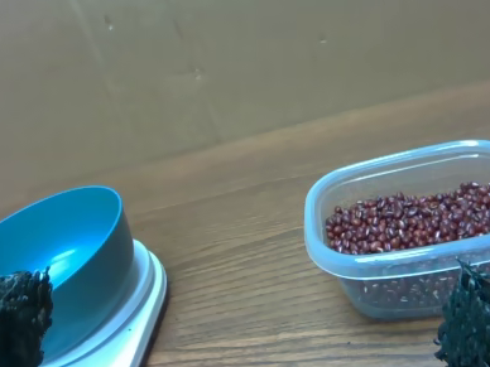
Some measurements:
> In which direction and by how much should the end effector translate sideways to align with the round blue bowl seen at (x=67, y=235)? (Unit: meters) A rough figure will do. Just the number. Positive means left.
0.19
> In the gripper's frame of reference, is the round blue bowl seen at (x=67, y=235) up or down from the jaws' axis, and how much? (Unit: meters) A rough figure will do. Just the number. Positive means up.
-0.18
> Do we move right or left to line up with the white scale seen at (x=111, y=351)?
left
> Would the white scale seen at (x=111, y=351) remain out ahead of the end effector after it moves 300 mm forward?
No
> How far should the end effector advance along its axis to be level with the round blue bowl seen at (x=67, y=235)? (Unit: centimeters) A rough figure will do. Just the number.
26
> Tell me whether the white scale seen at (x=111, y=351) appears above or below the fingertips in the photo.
Below
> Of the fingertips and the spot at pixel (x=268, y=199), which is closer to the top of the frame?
The spot at pixel (x=268, y=199)
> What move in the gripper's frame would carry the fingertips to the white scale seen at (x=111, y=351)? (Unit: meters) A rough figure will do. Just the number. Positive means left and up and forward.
[0.11, -0.20, 0.14]
